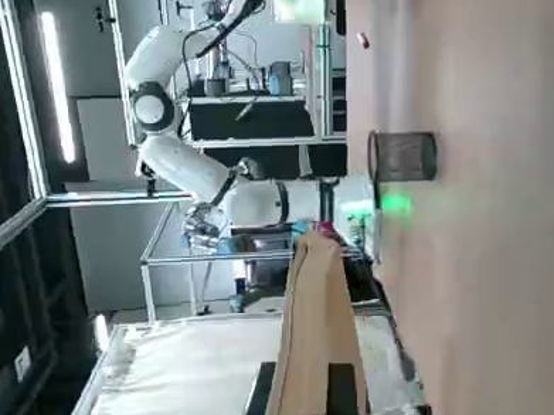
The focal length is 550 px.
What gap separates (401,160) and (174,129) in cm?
64.0

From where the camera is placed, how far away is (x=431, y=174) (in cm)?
85.8

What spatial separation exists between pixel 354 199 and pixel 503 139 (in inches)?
33.02

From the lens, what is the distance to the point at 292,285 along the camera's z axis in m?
0.181

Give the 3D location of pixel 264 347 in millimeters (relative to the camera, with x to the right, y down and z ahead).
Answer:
(-44, 561, 2232)

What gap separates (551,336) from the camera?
47.9 cm

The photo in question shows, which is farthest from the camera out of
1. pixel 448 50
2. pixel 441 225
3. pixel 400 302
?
pixel 400 302

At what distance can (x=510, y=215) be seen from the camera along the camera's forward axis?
55.9 cm

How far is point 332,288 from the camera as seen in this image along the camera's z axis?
6.91 inches

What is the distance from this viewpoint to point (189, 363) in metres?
2.194

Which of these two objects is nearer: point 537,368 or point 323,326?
point 323,326

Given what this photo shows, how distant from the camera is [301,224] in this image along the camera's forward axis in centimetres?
147.1

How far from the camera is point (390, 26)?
45.54 inches

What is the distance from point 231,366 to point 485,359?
1.612 meters

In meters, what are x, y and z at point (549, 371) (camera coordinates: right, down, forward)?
(0.253, 0.153, 0.486)

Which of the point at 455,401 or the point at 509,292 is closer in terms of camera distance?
the point at 509,292

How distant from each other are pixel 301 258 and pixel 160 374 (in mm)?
2100

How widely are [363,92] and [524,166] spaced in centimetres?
110.6

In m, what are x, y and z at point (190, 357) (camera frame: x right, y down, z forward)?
(-0.332, 0.591, 2.229)

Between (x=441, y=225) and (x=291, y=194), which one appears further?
(x=291, y=194)

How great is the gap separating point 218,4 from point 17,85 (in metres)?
1.158

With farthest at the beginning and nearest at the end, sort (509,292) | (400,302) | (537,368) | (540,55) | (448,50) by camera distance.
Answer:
(400,302), (448,50), (509,292), (537,368), (540,55)

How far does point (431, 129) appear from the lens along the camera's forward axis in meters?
0.863
